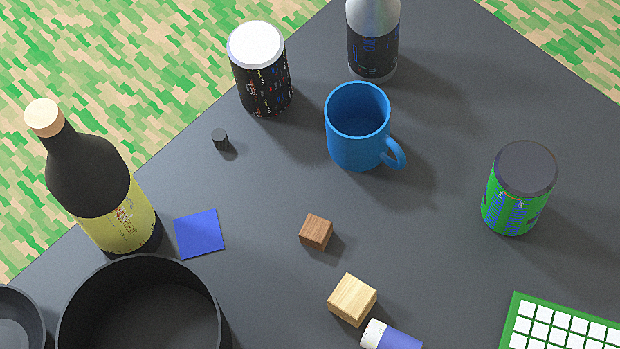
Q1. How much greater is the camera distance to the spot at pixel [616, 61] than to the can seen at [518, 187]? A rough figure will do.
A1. 94 centimeters

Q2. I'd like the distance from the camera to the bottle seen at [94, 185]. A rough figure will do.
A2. 80 centimeters

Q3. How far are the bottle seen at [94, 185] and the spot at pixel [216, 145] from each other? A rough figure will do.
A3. 24 centimeters

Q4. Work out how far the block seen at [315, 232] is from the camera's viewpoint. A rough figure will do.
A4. 95 centimeters

